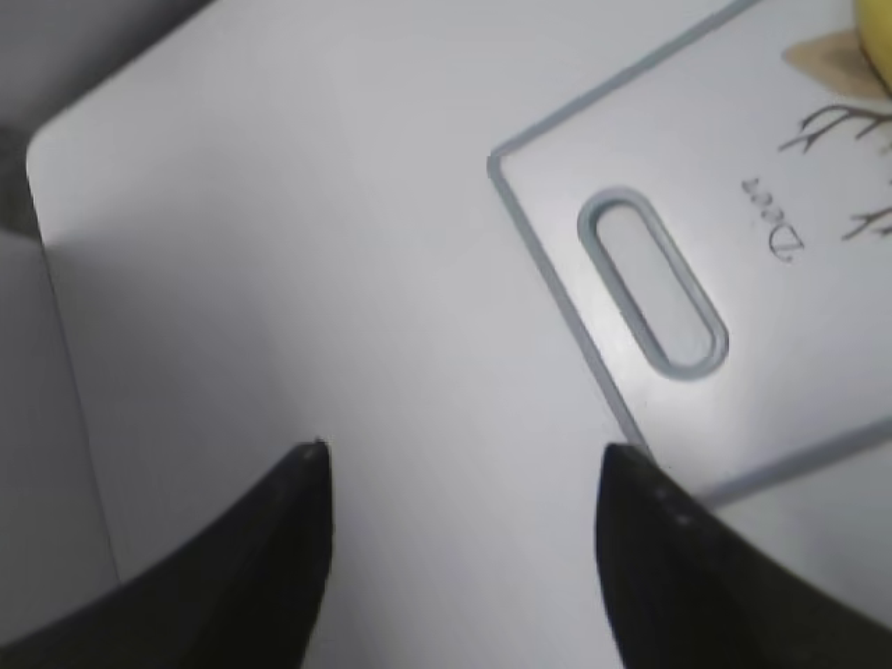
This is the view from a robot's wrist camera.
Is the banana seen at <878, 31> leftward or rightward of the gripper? Right, I think.
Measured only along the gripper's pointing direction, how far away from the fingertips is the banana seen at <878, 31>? Close to 8.7 in.
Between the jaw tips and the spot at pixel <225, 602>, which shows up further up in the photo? The jaw tips are further up in the photo.
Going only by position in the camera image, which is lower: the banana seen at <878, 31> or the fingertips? In the camera image, the fingertips appear lower than the banana seen at <878, 31>.
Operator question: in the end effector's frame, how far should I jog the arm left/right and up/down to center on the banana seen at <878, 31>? Go 7.2 in to the right and 3.1 in up.
